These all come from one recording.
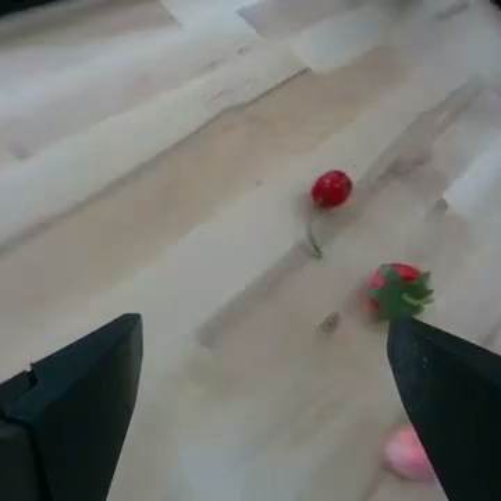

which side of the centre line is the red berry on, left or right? right
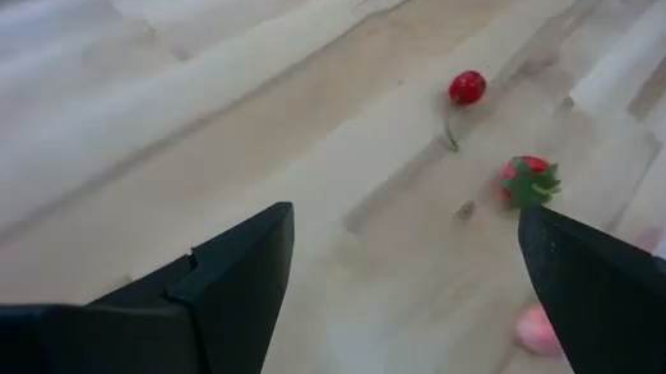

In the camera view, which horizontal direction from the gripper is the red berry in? right
